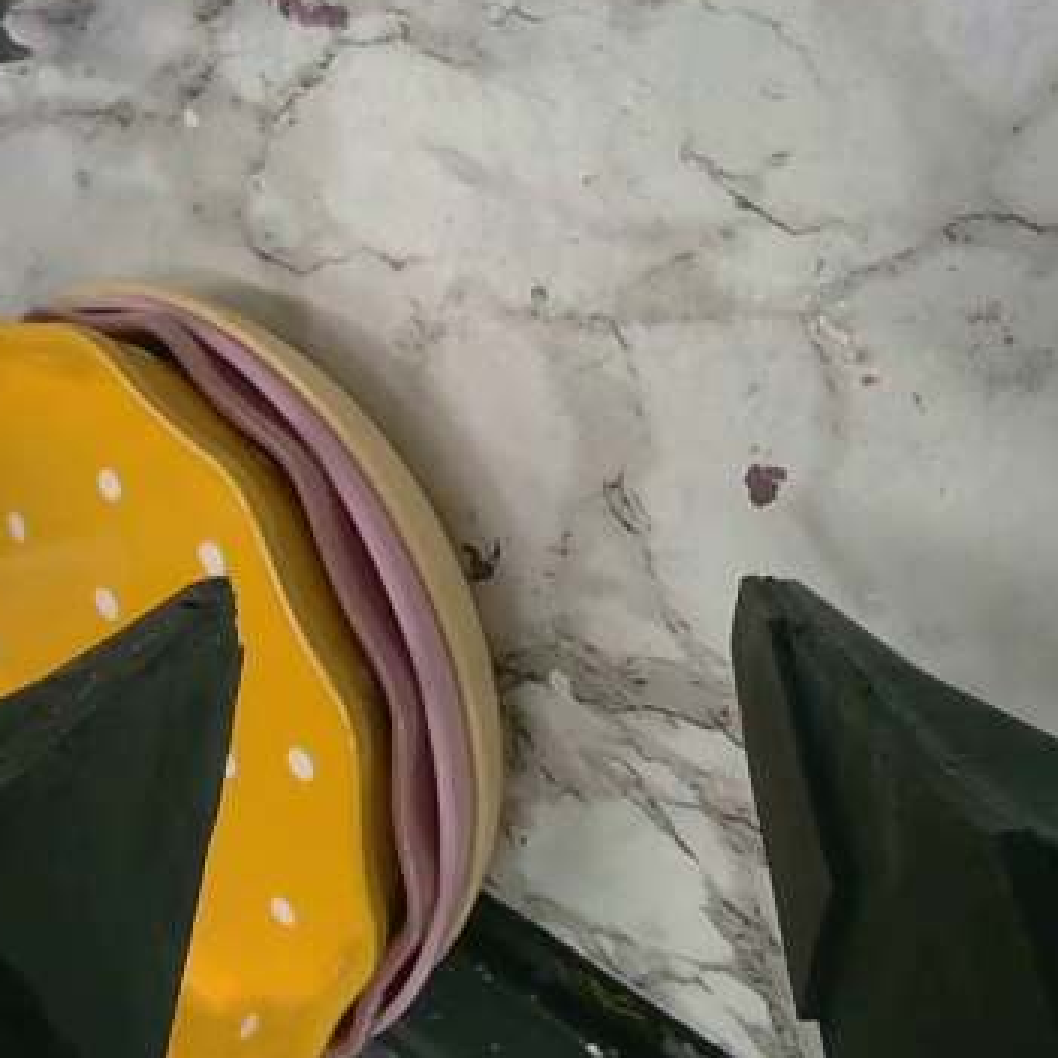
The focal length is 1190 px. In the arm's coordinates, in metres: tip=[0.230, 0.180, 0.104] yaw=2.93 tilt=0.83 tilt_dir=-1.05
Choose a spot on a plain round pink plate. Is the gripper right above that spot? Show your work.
Plain round pink plate: pixel (366, 559)
Where the gripper would land: (803, 437)
Gap right in the image ~ -0.077 m
Gap up in the image ~ -0.028 m
Image right, in the arm's axes = (cos(yaw), sin(yaw)) = (cos(2.93), sin(2.93)) = (-0.978, 0.210)
Image up, in the arm's axes = (-sin(yaw), cos(yaw)) = (-0.210, -0.978)
Move = gap right * image right + gap up * image up = -0.077 * (-0.978, 0.210) + (-0.028) * (-0.210, -0.978) = (0.081, 0.011) m
Goal = tip + move = (0.230, 0.180) + (0.081, 0.011) = (0.311, 0.191) m
Length of the move = sqrt(0.081**2 + 0.011**2) = 0.082 m
Lined up (within 0.02 m)? 0.082 >= 0.02, so no
